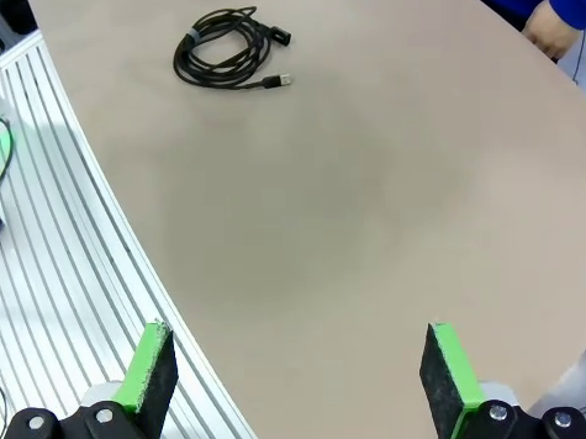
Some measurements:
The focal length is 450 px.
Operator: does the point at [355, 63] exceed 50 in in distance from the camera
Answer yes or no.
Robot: No
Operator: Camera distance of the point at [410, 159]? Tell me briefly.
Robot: 19.8 in from the camera.
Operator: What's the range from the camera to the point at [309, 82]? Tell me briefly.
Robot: Around 21.9 in.
